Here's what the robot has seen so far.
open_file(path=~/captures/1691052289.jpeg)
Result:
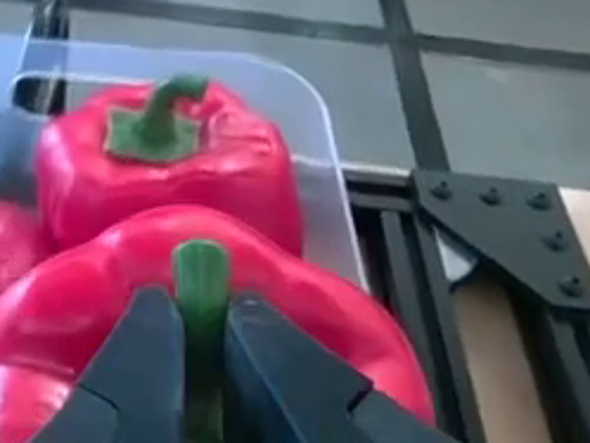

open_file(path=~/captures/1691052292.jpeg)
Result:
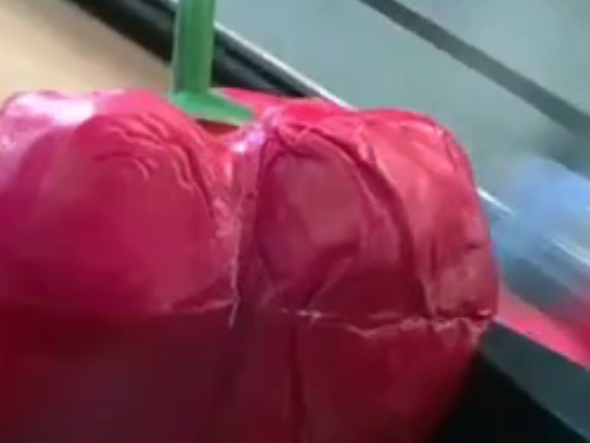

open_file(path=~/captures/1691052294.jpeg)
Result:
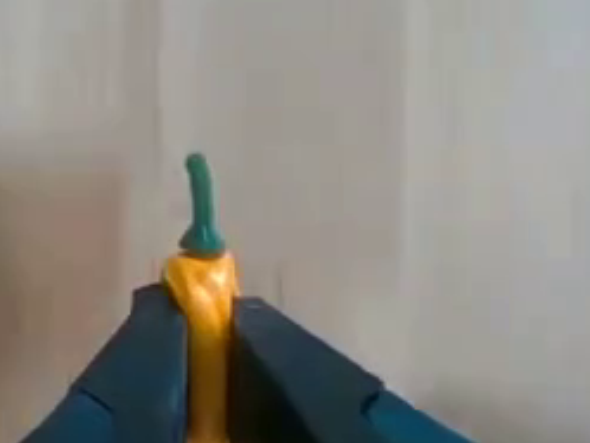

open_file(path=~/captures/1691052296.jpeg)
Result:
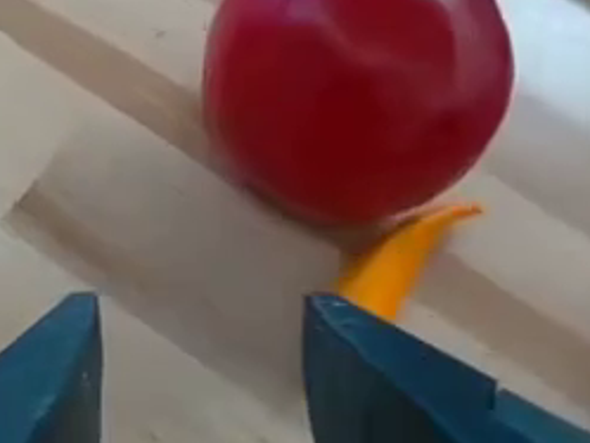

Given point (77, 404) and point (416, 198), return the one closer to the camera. Point (77, 404)
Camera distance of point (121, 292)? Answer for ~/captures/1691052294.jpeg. Roughly 14.1 centimetres
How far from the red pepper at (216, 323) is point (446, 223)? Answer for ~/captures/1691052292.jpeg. Roughly 2.6 centimetres
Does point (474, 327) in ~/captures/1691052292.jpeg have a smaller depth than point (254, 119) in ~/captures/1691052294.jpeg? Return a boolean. True
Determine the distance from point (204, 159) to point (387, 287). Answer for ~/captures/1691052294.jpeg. Roughly 4.1 centimetres
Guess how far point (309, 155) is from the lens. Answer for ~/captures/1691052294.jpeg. Roughly 14.7 centimetres
